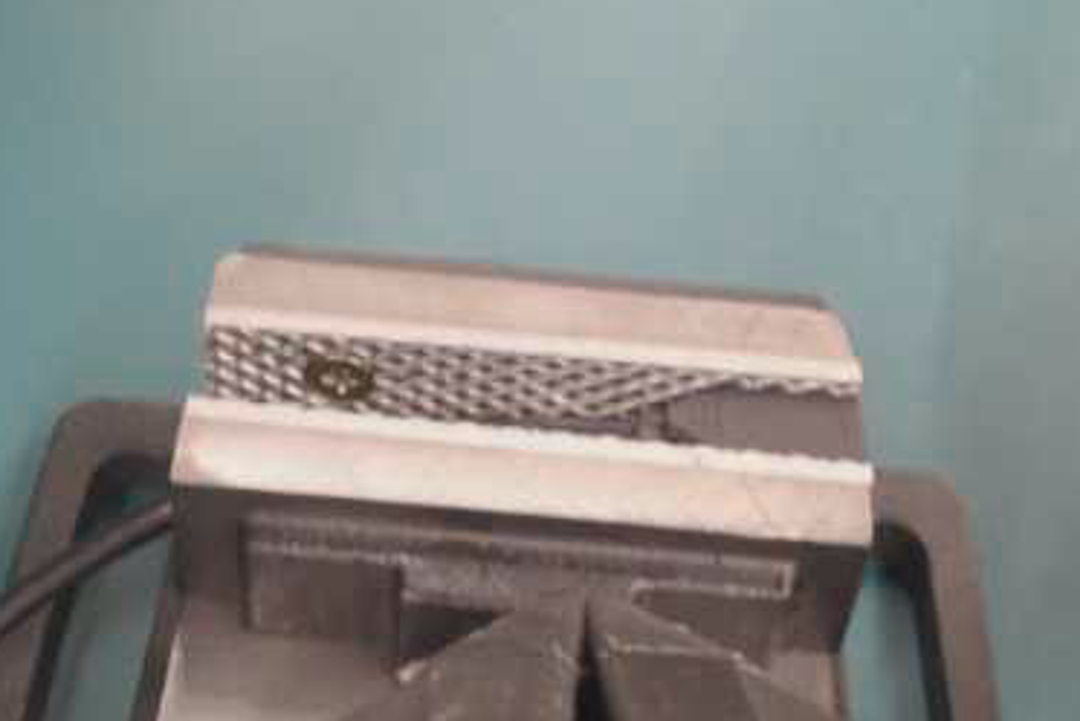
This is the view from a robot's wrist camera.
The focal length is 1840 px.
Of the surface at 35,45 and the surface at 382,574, the surface at 382,574 is higher.
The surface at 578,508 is 55 mm above the table.
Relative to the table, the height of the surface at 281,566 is 45 mm.
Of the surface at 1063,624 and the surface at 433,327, the surface at 433,327 is higher.
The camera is 251 mm above the table.
